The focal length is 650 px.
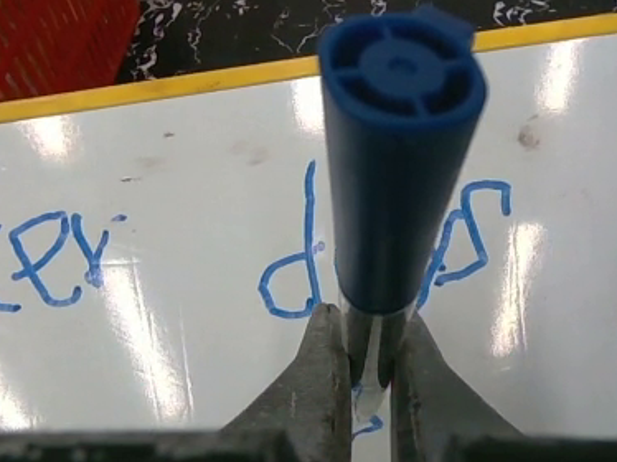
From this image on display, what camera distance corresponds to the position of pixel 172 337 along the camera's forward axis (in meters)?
0.202

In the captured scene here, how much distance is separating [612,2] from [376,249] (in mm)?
544

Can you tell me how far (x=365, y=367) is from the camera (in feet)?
0.375

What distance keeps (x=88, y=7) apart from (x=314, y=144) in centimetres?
39.1

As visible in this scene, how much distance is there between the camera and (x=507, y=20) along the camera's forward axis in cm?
52.7

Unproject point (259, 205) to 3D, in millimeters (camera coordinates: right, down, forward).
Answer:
(-14, -8, 200)

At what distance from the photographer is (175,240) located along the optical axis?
20.2 cm

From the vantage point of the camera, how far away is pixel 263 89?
0.647ft

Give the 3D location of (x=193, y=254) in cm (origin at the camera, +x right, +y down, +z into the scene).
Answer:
(-3.4, 0.7, 20.2)

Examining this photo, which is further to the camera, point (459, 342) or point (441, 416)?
point (459, 342)

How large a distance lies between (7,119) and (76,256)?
0.149 ft

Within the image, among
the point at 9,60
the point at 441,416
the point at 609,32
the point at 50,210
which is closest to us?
the point at 441,416

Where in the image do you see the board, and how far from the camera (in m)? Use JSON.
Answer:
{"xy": [593, 254], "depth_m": 0.189}

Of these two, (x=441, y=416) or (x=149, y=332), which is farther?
(x=149, y=332)

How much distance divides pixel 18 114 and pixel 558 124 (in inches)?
6.37

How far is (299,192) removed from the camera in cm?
19.8

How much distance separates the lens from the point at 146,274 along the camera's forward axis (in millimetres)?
203

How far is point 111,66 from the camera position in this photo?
558 millimetres

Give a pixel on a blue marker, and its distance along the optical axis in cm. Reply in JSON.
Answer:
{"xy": [398, 180], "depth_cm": 5.7}
